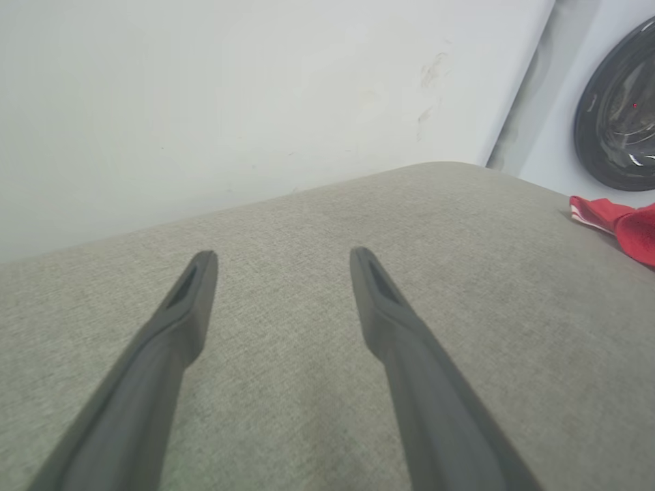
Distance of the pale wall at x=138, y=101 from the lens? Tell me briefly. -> Its depth is about 340 mm.
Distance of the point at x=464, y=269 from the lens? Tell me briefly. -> Its depth is about 254 mm.
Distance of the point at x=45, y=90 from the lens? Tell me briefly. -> Its depth is about 280 mm.
